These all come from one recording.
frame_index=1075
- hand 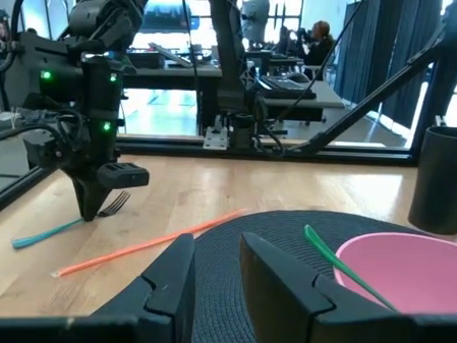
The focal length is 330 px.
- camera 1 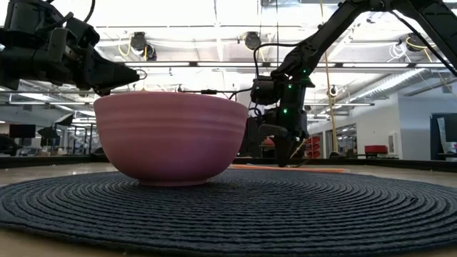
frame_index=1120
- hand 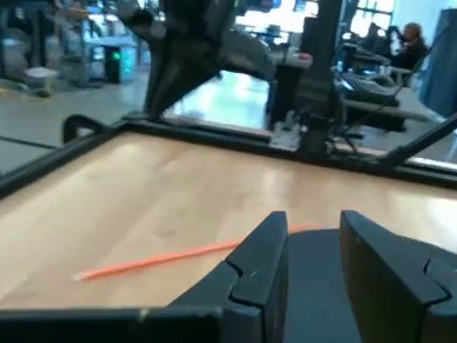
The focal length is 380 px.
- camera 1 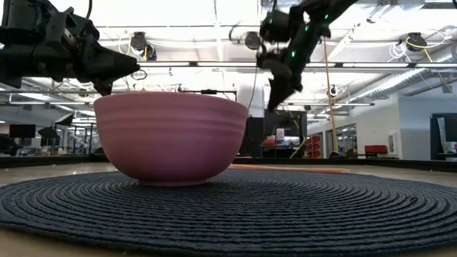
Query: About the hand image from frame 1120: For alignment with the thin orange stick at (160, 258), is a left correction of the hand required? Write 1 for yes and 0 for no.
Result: 1
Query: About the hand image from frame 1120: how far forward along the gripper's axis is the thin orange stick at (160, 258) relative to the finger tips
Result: 23.1 cm
